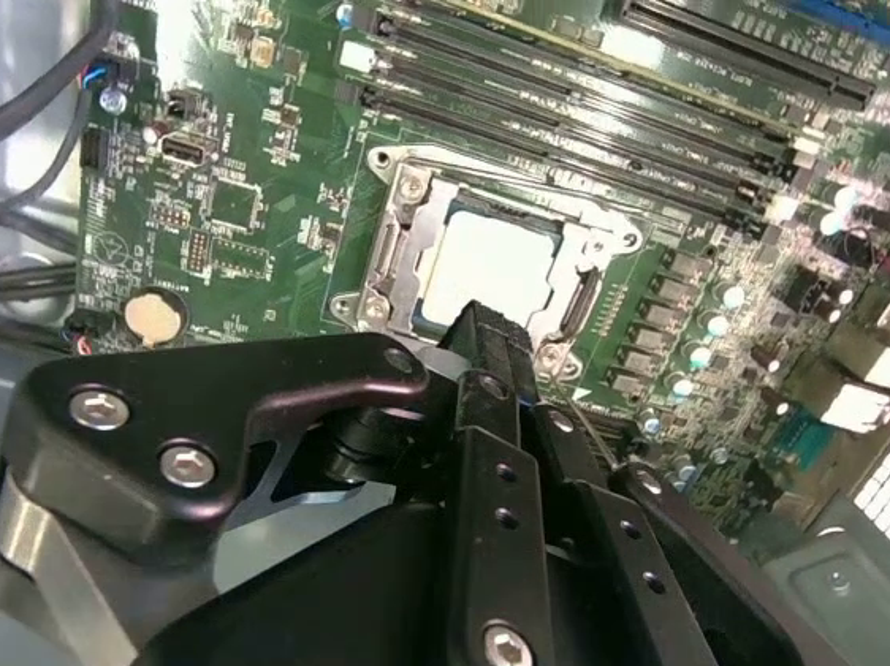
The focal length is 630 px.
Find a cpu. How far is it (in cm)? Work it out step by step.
Position in the image: (486, 269)
Endpoints: (425, 260), (548, 291)
Size in pixels = √((548 - 425)² + (291 - 260)²) = 127 px
Real size ≈ 4.7 cm
Depth = focal length · real size / size in pixels = 630 · 4.7 / 127 = 23.3 cm
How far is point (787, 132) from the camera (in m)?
0.207
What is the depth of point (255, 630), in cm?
6.1
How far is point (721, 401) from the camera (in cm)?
26.9
